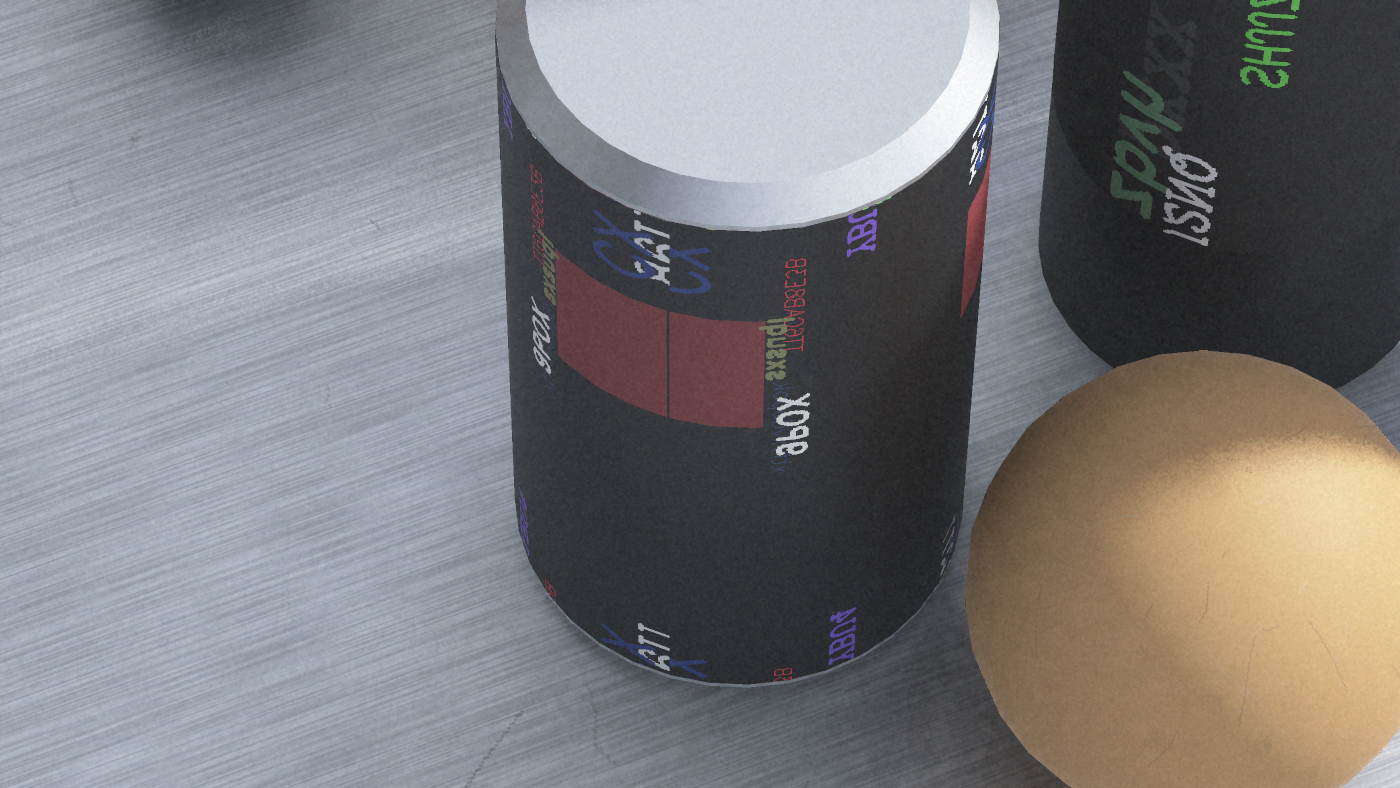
**Can you estimate how far the ball at (1193, 580) is from the can at (742, 316)? Tell me briefly.**
Straight line: 2.9 inches.

**How far does the camera sit from the can at (742, 316)? Tell me briefly.**
Roughly 28.9 inches.

**how far is it the point at (656, 345) to the point at (856, 203)
Tell me briefly.**
Close to 1.6 inches.

**depth from camera for the point at (1138, 547)
Tell me briefly.**
29.8 inches, roughly.

**Looking at this photo, what's the depth of the point at (856, 203)? Tell me briefly.**
Roughly 28.3 inches from the viewpoint.

**How far off is the ball at (1193, 580) from whoever took this picture? Tell me briefly.**
Maybe 29.7 inches.

**What depth does the camera see the point at (1277, 173) at? Tell me briefly.**
The camera is 31.3 inches from the point at (1277, 173).

